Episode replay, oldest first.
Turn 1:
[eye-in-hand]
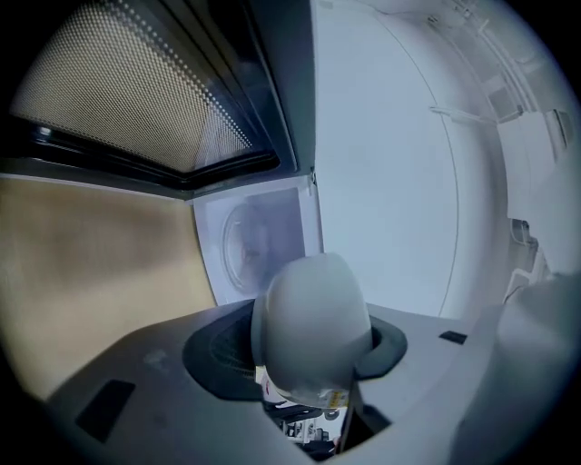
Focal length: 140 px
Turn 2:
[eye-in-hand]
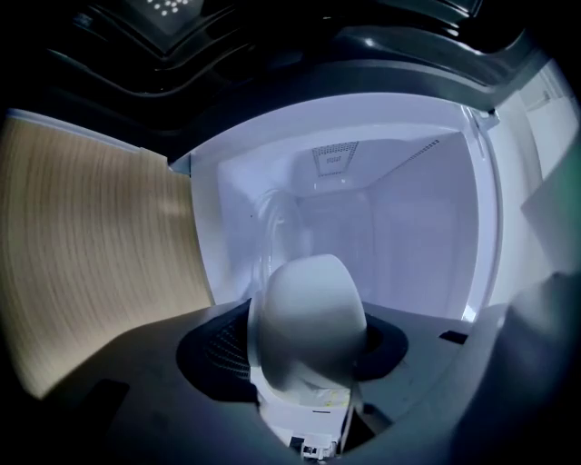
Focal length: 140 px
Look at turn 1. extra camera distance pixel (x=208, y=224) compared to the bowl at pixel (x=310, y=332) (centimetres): 17.0
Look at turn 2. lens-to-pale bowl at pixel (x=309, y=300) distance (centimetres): 7.5
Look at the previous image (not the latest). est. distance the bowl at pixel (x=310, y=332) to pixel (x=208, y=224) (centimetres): 25.4
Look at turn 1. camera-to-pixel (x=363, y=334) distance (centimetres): 6.7
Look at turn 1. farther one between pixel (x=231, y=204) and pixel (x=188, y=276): pixel (x=231, y=204)
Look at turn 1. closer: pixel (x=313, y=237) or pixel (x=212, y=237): pixel (x=313, y=237)
